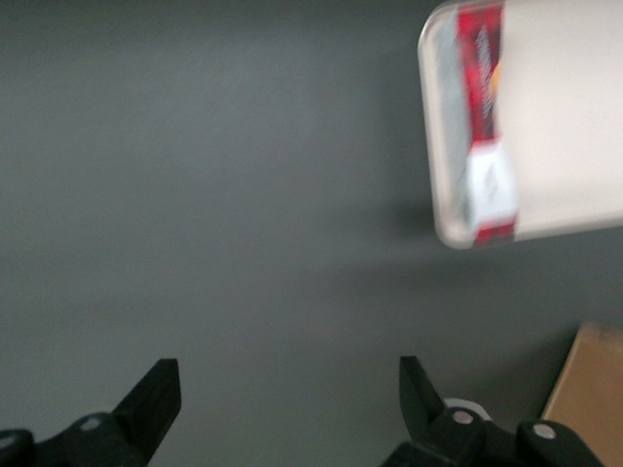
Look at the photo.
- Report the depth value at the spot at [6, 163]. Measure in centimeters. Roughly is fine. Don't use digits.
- forty-seven centimetres
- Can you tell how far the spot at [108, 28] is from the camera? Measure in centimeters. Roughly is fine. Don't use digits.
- forty-three centimetres
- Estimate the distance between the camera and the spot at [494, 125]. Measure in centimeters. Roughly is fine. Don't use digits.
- forty centimetres
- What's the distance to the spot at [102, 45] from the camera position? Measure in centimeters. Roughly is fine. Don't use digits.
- forty-three centimetres
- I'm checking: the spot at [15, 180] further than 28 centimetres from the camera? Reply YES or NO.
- YES
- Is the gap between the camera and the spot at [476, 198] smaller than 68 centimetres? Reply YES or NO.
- YES
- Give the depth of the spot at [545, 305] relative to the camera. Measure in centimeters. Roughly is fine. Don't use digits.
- forty-nine centimetres
